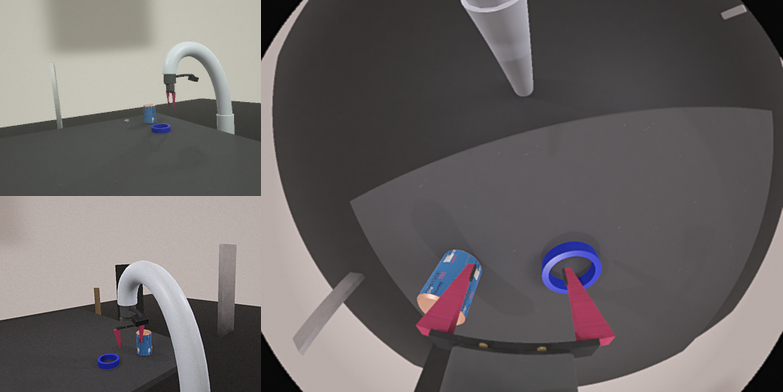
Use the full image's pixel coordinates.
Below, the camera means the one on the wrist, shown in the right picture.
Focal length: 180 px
**Is the gripper more to the left than the can at <446, 277> is? Return a boolean.**
False

**What distance lies between the roll of tape at <568, 252> and the tips of the gripper? No need to be exact.**
107 millimetres.

**Tell me the along-axis distance from the gripper's tips to the can at <446, 277>. No need to be exact.**
36 millimetres.

